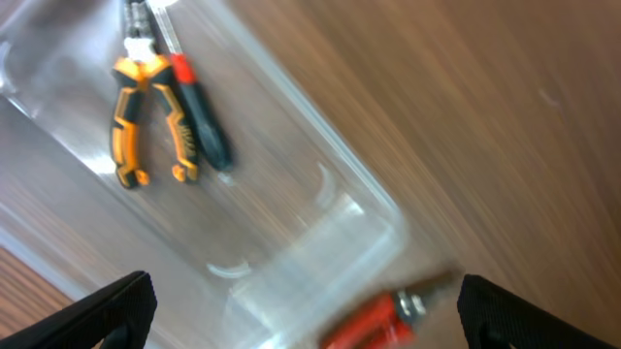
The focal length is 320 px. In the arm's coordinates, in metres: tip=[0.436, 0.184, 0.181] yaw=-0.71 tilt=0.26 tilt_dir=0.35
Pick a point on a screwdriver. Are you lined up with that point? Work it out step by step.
Screwdriver: at (210, 134)
Spot straight below the gripper: (281, 169)
Error right in the picture ≈ -0.057 m
Error up in the picture ≈ 0.033 m
Picture right, in the arm's axes = (cos(yaw), sin(yaw)) = (cos(-0.71), sin(-0.71)) = (0.758, -0.652)
Picture up, in the arm's axes = (-sin(yaw), cos(yaw)) = (0.652, 0.758)
Move = error right × picture right + error up × picture up = -0.057 × (0.758, -0.652) + 0.033 × (0.652, 0.758) = (-0.022, 0.062) m
New position = tip + move = (0.436, 0.184) + (-0.022, 0.062) = (0.414, 0.246) m
Distance to move = √((-0.022)² + 0.062²) = 0.066 m
Lined up (within 0.02 m)? 0.066 ≥ 0.02, so no
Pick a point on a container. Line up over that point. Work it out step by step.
Container: at (262, 242)
Spot straight below the gripper: (281, 169)
Error right in the picture ≈ -0.019 m
Error up in the picture ≈ -0.070 m
Picture right, in the arm's axes = (cos(yaw), sin(yaw)) = (cos(-0.71), sin(-0.71)) = (0.758, -0.652)
Picture up, in the arm's axes = (-sin(yaw), cos(yaw)) = (0.652, 0.758)
Move = error right × picture right + error up × picture up = -0.019 × (0.758, -0.652) + (-0.070) × (0.652, 0.758) = (-0.060, -0.041) m
New position = tip + move = (0.436, 0.184) + (-0.060, -0.041) = (0.376, 0.143) m
Distance to move = √((-0.060)² + (-0.041)²) = 0.073 m
Already lined up (within 0.02 m)? 0.073 ≥ 0.02, so no
